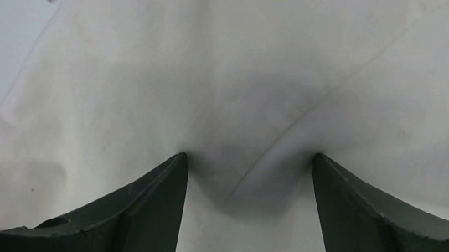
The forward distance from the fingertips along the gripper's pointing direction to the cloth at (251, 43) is 1.2 inches.
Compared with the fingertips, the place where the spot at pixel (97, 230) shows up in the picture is lower.
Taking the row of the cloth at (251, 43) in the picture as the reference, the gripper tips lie below it.
